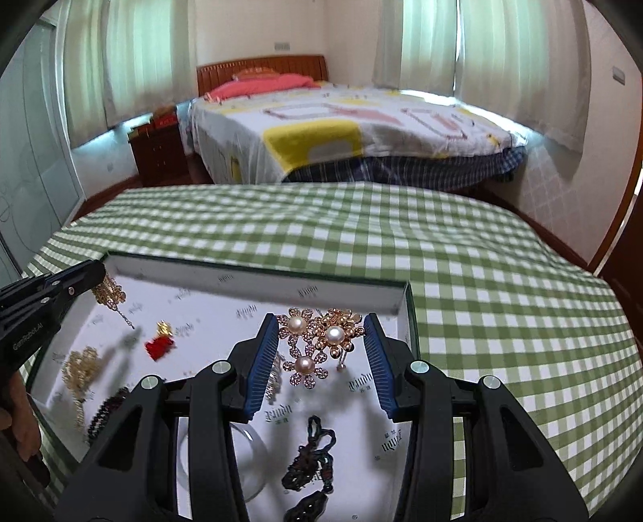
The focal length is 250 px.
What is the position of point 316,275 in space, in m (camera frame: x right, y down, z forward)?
(-0.004, 0.012, 0.190)

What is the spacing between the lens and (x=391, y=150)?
565 millimetres

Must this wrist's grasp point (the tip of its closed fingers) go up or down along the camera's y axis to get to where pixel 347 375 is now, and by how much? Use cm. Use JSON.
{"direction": "down", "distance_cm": 4.5}

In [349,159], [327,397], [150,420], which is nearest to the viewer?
[150,420]

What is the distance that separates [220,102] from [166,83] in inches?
32.90

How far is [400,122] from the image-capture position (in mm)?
616

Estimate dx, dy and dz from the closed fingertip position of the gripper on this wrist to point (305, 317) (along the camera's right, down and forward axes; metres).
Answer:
(-0.009, -0.006, -0.003)

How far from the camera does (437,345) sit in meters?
0.174

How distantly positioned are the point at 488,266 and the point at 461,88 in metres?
1.563

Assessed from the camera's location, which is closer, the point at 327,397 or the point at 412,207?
the point at 327,397

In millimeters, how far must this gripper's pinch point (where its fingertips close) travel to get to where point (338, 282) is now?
63

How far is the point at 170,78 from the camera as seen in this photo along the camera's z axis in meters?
1.459

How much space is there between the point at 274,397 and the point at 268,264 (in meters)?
0.135

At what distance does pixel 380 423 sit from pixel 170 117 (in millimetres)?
2291

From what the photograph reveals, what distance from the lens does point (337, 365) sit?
164mm

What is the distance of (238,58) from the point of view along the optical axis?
173.3 cm

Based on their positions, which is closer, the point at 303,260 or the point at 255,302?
the point at 255,302

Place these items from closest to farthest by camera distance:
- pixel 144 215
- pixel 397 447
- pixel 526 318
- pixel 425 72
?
pixel 397 447 → pixel 526 318 → pixel 144 215 → pixel 425 72

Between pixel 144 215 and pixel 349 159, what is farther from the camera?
pixel 349 159

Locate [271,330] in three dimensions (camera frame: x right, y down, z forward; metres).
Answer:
(-0.022, 0.031, 0.103)

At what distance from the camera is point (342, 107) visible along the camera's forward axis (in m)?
0.682

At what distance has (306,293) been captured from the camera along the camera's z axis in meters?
0.199

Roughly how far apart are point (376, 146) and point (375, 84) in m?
1.706

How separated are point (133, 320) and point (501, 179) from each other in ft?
5.662

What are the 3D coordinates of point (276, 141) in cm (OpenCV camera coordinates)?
(-8.5, -22.2, 42.8)

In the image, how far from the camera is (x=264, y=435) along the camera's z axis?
127 mm

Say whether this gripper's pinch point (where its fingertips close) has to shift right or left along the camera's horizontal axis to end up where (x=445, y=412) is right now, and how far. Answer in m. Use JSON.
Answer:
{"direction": "right", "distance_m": 0.032}
